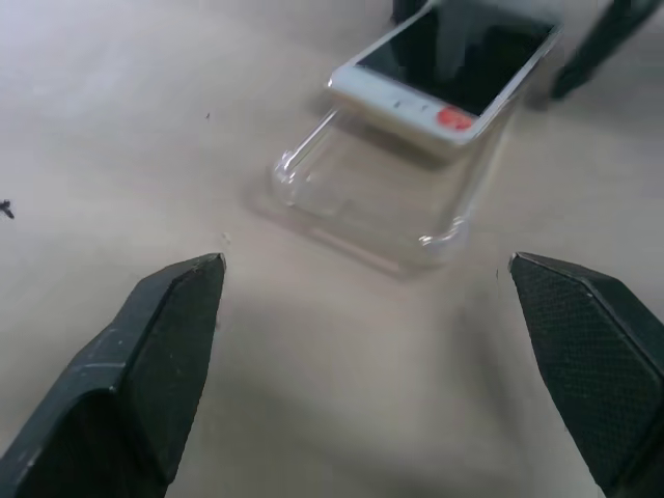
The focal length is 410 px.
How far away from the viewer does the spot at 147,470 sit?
0.063 meters from the camera.

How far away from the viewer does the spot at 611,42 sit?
0.144 meters from the camera.

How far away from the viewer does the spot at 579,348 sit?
0.072 meters from the camera.

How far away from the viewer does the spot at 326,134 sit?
0.147 meters from the camera.

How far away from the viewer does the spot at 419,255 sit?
0.119 meters from the camera.

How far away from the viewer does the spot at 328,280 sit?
0.113 meters from the camera.

